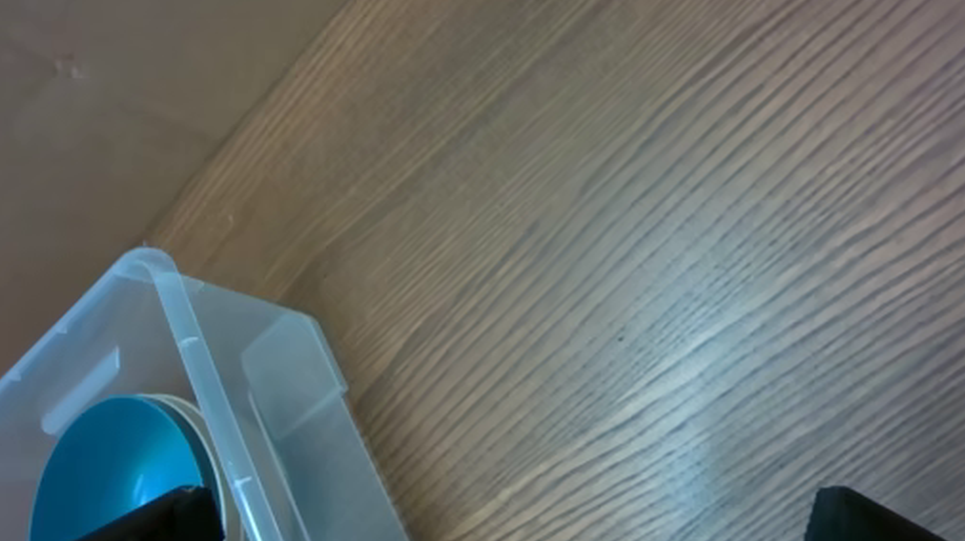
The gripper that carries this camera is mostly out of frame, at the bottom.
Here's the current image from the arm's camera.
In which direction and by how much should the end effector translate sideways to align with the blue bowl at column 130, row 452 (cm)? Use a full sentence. The lateral move that lines the hand up with the blue bowl at column 130, row 452 is 26.5 centimetres left.
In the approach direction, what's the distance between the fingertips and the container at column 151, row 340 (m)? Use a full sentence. The remaining forward travel before the fingers are even with the container at column 151, row 340 is 0.281 metres.
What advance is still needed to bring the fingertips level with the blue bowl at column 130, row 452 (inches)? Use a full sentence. Counting only the direction the gripper points, the blue bowl at column 130, row 452 is ahead of the jaw tips by 10.8 inches.
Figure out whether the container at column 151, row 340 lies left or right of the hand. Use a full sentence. Horizontally, the container at column 151, row 340 is offset from the gripper to the left.
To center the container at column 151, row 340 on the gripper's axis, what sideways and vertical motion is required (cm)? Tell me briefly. Move the gripper 23.2 centimetres left and 12.2 centimetres down.
